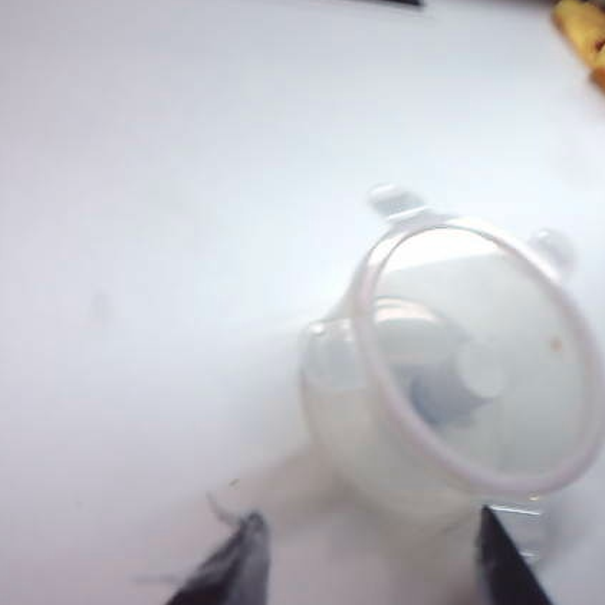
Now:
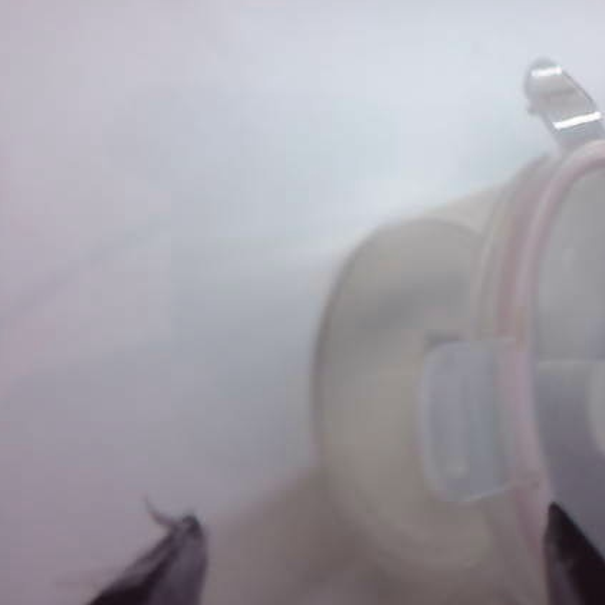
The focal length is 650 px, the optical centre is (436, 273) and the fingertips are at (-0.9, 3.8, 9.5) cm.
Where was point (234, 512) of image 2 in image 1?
[253, 474]
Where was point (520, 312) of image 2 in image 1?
[362, 307]
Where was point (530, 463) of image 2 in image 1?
[376, 372]
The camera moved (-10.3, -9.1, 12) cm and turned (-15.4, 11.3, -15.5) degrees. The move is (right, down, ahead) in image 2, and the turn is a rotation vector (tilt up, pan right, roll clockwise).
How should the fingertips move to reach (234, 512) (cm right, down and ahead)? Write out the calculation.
Match in image 1: (253, 474)
Lens distortion: small
Corrected for the turn = (253, 474) rotated by (15.4, -11.3, 15.5) degrees = (88, 228)
Parallax in y = 228 - 512 = -284 px
Pixels from centre = 228 - 273 = -45 px
Depth = (focal length * move down - pixels from centre * move ahead) / parallax = (650 * (-9.1) - (-45) * 12) / (-284) = (-5915 - (-540)) / (-284) = -5375 / (-284) = 18.9 cm
Right of the camera = (x - centre x) * depth / focal length = (234 - 436) * 18.9 / 650 = -5.9 cm
Down from the camera = (y - centre y) * depth / focal length = (512 - 273) * 18.9 / 650 = 6.9 cm
Offset = (right, down, depth) - fingertips = (-5.9, 6.9, 18.9) - (-0.9, 3.8, 9.5) = (-5.0, 3.1, 9.4) cm
Is that point where the fingertips would close? no
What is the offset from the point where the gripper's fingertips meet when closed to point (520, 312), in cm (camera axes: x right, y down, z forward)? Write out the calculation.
Match in image 1: (362, 307)
Lens distortion: small
Corrected for the turn = (362, 307) rotated by (15.4, -11.3, 15.5) degrees = (242, 88)
Parallax in x = 242 - 520 = -278 px
Pixels from centre = 242 - 436 = -194 px
Depth = (focal length * move right - pixels from centre * move ahead) / parallax = (650 * (-10.3) - (-194) * 12) / (-278) = (-6695 - (-2328)) / (-278) = -4367 / (-278) = 15.7 cm
Right of the camera = (x - centre x) * depth / focal length = (520 - 436) * 15.7 / 650 = 2.0 cm
Down from the camera = (y - centre y) * depth / focal length = (312 - 273) * 15.7 / 650 = 0.9 cm
Offset = (right, down, depth) - fingertips = (2.0, 0.9, 15.7) - (-0.9, 3.8, 9.5) = (2.9, -2.9, 6.2) cm
Is that point where the fingertips would close? no
